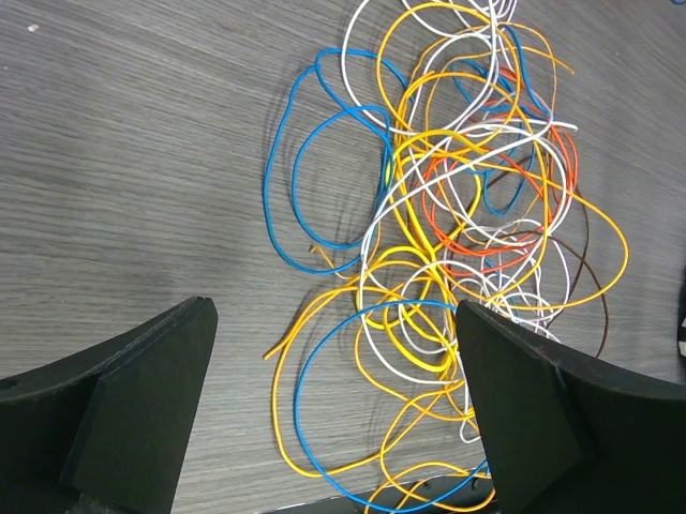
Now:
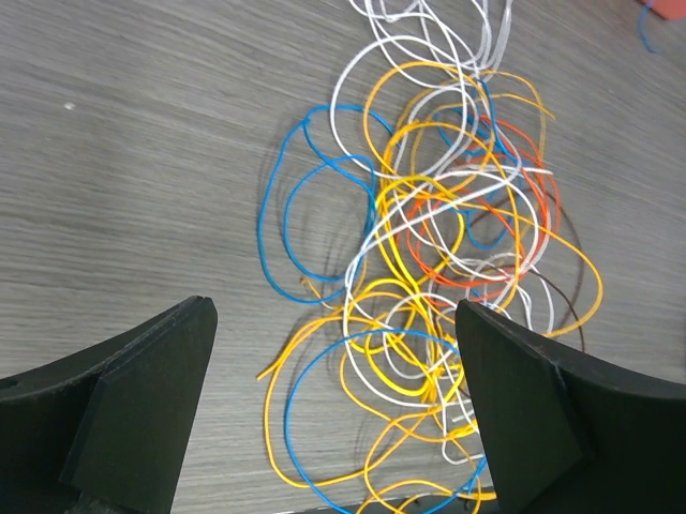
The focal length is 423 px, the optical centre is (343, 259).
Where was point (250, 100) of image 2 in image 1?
[252, 36]
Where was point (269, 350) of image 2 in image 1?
[277, 327]
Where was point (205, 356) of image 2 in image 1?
on the gripper
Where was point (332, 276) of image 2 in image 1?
[344, 244]
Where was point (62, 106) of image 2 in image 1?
[24, 28]
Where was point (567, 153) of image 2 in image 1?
[576, 117]
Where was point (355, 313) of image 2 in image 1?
[369, 283]
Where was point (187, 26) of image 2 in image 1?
out of view
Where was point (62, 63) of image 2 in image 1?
out of view
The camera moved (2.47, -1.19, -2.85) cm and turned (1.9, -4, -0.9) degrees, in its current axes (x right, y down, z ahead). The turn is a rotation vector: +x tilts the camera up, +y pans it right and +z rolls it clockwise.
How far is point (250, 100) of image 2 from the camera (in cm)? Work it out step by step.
In image 1: (252, 36)
Lens distortion: small
Corrected for the turn = (252, 36) rotated by (-1.9, 4, 0.9) degrees = (287, 55)
Parallax in y = 55 - 100 = -45 px
Pixels from centre = 55 - 259 = -204 px
Depth = (focal length * move down - pixels from centre * move ahead) / parallax = (423 * (-1.19) - (-204) * (-2.85)) / (-45) = (-503.37 - 581.4) / (-45) = -1084.77 / (-45) = 24.1 cm
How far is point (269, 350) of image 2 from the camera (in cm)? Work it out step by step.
In image 1: (277, 327)
Lens distortion: small
Corrected for the turn = (277, 327) rotated by (-1.9, 4, 0.9) degrees = (306, 340)
Parallax in x = 306 - 269 = 37 px
Pixels from centre = 306 - 343 = -37 px
Depth = (focal length * move right - pixels from centre * move ahead) / parallax = (423 * 2.47 - (-37) * (-2.85)) / 37 = (1044.81 - 105.45) / 37 = 939.36 / 37 = 25.4 cm
